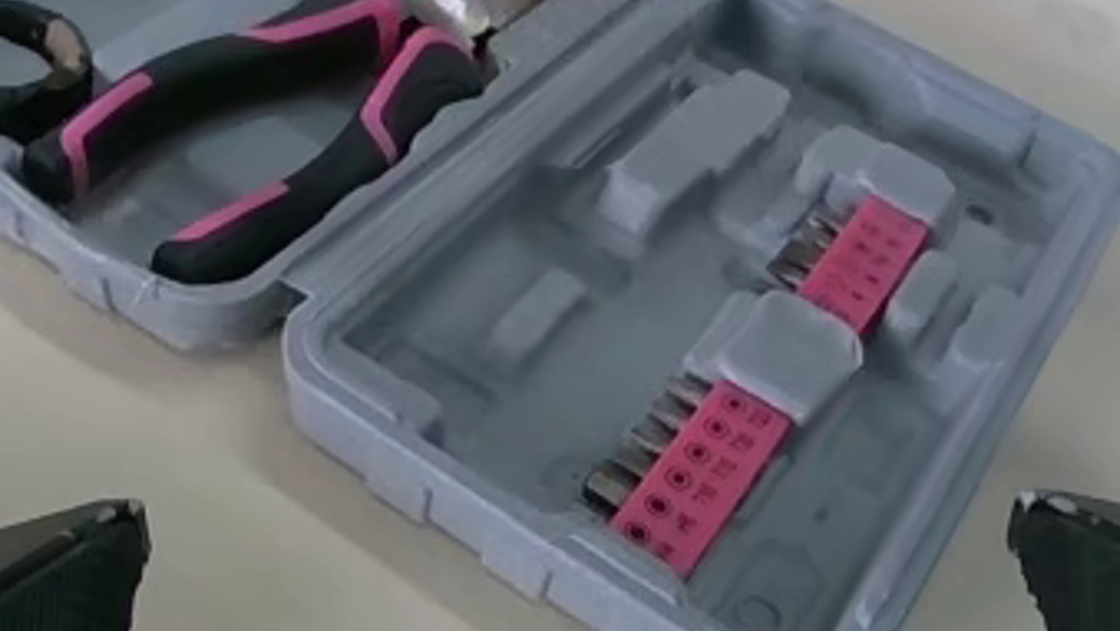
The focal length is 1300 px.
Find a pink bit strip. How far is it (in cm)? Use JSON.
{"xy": [718, 457], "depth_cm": 23.8}
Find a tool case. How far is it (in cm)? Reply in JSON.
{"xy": [490, 315], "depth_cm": 26.0}
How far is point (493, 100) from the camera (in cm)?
29.3
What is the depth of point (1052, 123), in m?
0.32
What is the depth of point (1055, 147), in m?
0.32
